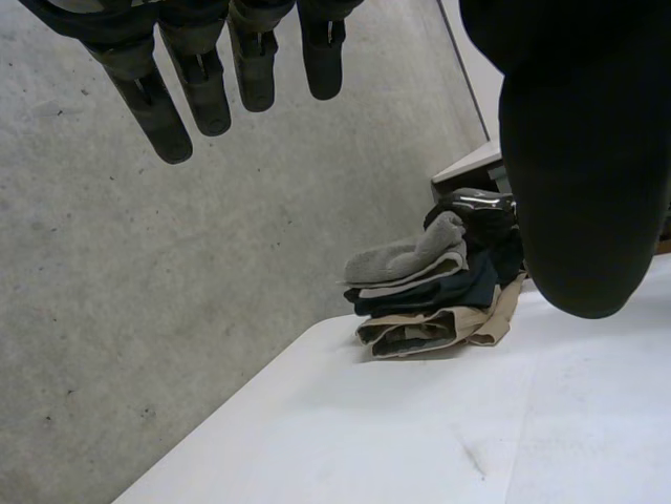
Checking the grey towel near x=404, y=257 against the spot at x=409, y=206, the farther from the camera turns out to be the spot at x=409, y=206.
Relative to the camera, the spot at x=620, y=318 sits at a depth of 19.1 inches.
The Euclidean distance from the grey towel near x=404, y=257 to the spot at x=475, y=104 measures 86.1 inches.
